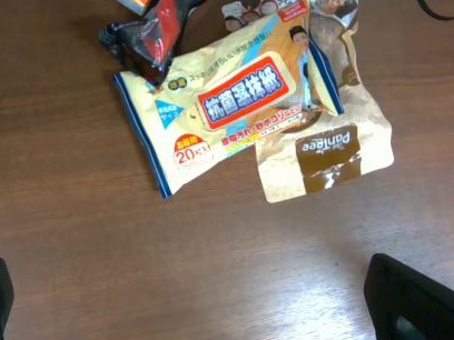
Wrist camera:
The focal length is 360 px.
Relative to my fingers, the packet at pixel column 228, row 99 is on my right.
The gripper's remaining advance to be level with the packet at pixel column 228, row 99 is 27.2 cm.
